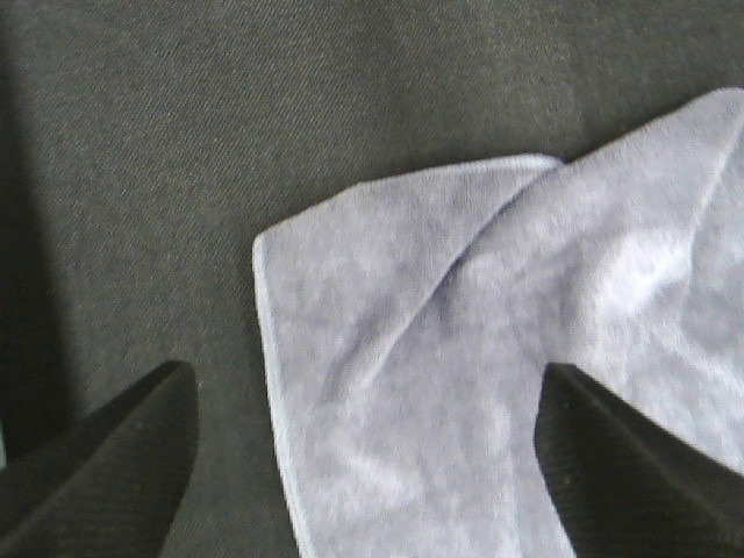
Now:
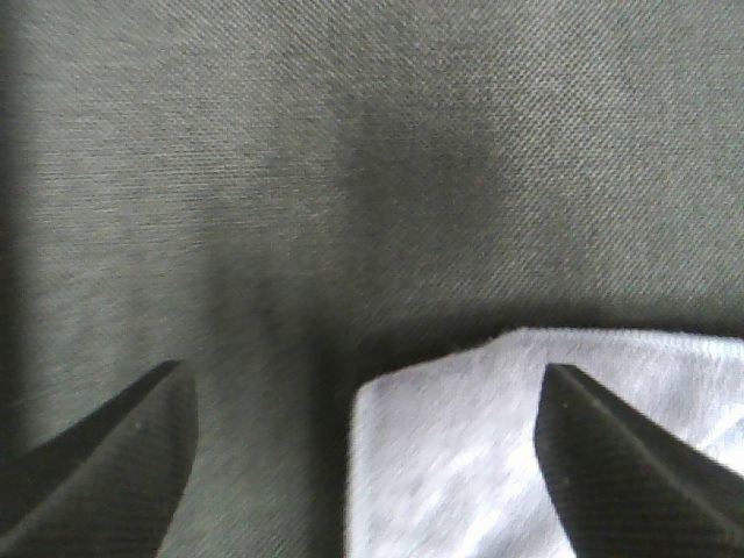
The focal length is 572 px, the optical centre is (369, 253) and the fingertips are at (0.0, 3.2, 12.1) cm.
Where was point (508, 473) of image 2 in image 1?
[364, 273]
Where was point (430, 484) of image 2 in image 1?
[310, 285]
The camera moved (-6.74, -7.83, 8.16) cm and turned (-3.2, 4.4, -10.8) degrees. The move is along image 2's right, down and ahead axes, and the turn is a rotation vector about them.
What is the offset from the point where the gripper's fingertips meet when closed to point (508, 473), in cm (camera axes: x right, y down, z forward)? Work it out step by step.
Same point in image 1: (364, 273)
Lens distortion: small
Corrected for the turn = (364, 273) rotated by (3.2, -4.4, 10.8) degrees = (320, 236)
Disparity in y = 236 - 473 = -237 px
Pixels from centre = 236 - 253 = -17 px
Depth = (focal length · move down - pixels from centre · move ahead) / disparity = (572 · (-7.83) - (-17) · 8.16) / (-237) = (-4478.76 - (-138.72)) / (-237) = -4340.04 / (-237) = 18.3 cm
Right of the camera = (x - centre x) · depth / focal length = (508 - 369) · 18.3 / 572 = 4.4 cm
Down from the camera = (y - centre y) · depth / focal length = (473 - 253) · 18.3 / 572 = 7.0 cm
From the fingertips = (right, down, depth) - fingertips = (4.4, 7.0, 18.3) - (0.0, 3.2, 12.1) = (4.4, 3.8, 6.2) cm
Between the fingers? no
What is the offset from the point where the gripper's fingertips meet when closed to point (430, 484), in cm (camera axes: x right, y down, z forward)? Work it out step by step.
Same point in image 1: (310, 285)
Lens distortion: small
Corrected for the turn = (310, 285) rotated by (3.2, -4.4, 10.8) degrees = (263, 237)
Disparity in y = 237 - 484 = -247 px
Pixels from centre = 237 - 253 = -16 px
Depth = (focal length · move down - pixels from centre · move ahead) / disparity = (572 · (-7.83) - (-16) · 8.16) / (-247) = (-4478.76 - (-130.56)) / (-247) = -4348.2 / (-247) = 17.6 cm
Right of the camera = (x - centre x) · depth / focal length = (430 - 369) · 17.6 / 572 = 1.9 cm
Down from the camera = (y - centre y) · depth / focal length = (484 - 253) · 17.6 / 572 = 7.1 cm
From the fingertips = (right, down, depth) - fingertips = (1.9, 7.1, 17.6) - (0.0, 3.2, 12.1) = (1.9, 3.9, 5.5) cm
Between the fingers? no
